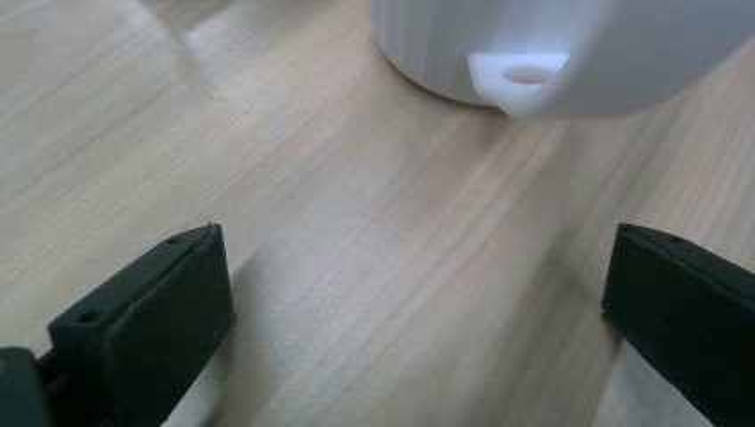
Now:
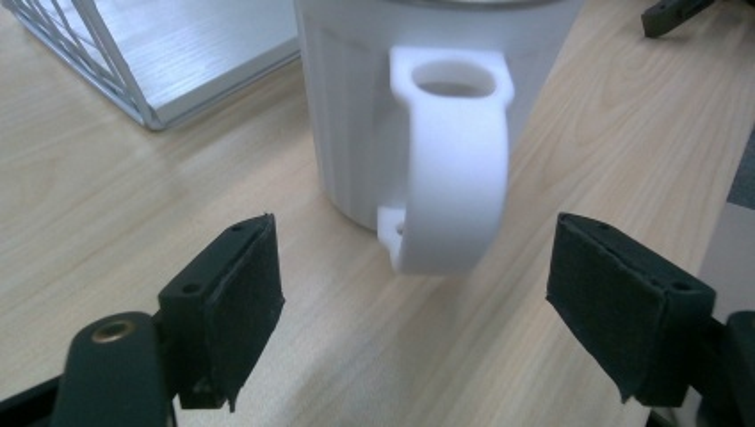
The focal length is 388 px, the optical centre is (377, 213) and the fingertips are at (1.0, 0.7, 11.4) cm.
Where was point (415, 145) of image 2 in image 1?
out of view
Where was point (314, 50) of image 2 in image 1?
out of view
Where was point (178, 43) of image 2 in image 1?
out of view
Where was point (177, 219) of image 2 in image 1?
[193, 97]
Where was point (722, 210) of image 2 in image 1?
out of view
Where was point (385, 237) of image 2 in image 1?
[488, 88]
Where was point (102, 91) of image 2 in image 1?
out of view
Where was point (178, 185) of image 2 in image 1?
[191, 57]
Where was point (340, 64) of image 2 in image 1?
out of view
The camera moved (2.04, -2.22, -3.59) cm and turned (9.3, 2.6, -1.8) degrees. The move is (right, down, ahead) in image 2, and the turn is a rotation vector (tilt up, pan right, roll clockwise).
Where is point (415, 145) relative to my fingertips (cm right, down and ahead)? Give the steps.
Same point in image 1: out of view, so can't triangulate
Depth by eye ≈ 7.8 cm
Right of the camera = (x - centre x) · depth / focal length = (415 - 377) · 7.8 / 388 = 0.8 cm
Down from the camera = (y - centre y) · depth / focal length = (145 - 213) · 7.8 / 388 = -1.4 cm
Offset = (right, down, depth) - fingertips = (0.8, -1.4, 7.8) - (1.0, 0.7, 11.4) = (-0.2, -2.1, -3.6) cm
Is that point where the fingertips would close? no
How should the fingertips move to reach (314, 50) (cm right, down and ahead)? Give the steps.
Same point in image 1: out of view, so can't triangulate
Depth by eye ≈ 10.9 cm
Right of the camera = (x - centre x) · depth / focal length = (314 - 377) · 10.9 / 388 = -1.8 cm
Down from the camera = (y - centre y) · depth / focal length = (50 - 213) · 10.9 / 388 = -4.6 cm
Offset = (right, down, depth) - fingertips = (-1.8, -4.6, 10.9) - (1.0, 0.7, 11.4) = (-2.8, -5.3, -0.5) cm
Is that point where the fingertips would close? no
